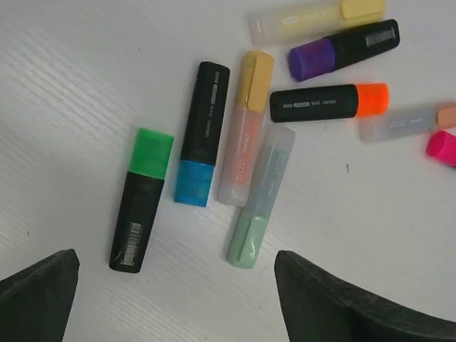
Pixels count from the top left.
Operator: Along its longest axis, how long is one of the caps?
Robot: 3.7 cm
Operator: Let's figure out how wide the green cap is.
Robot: 2.5 cm
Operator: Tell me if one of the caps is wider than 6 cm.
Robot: No
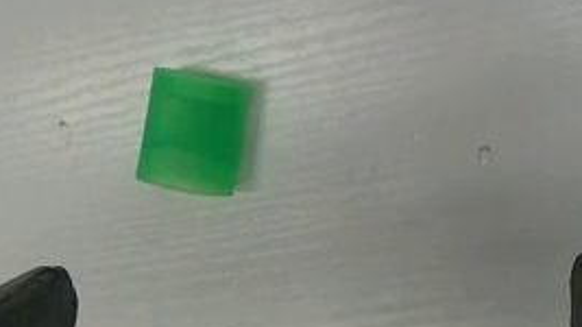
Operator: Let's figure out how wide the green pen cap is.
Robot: 2.6 cm
